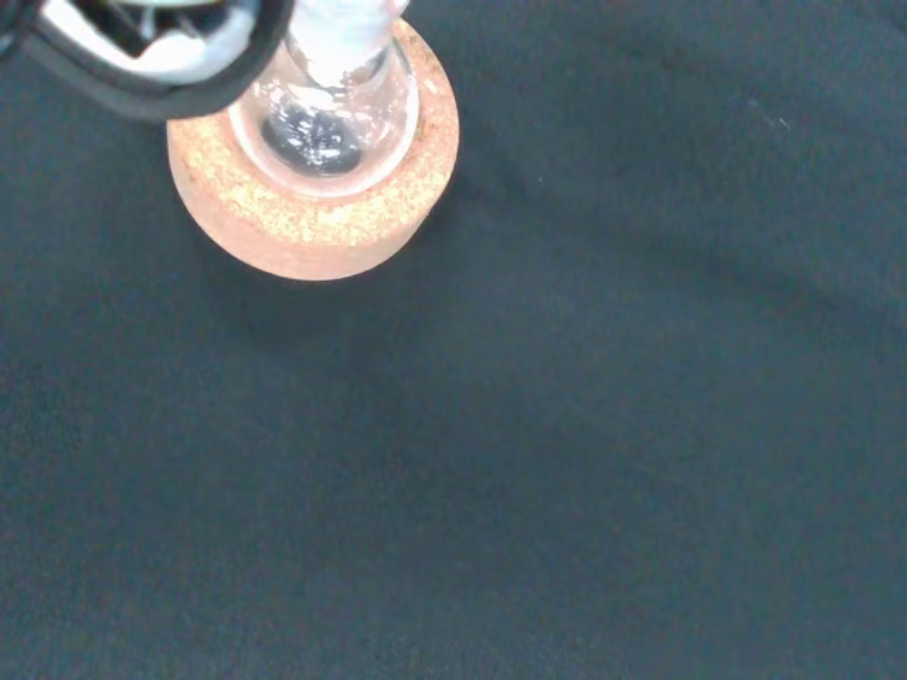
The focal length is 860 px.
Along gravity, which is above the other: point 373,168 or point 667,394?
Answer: point 373,168
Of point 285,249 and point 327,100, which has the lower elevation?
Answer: point 285,249
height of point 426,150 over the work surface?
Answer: 28 mm
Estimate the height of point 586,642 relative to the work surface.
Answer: 0 mm
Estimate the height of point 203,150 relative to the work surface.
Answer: 30 mm
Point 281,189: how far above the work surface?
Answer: 28 mm
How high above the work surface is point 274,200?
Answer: 28 mm
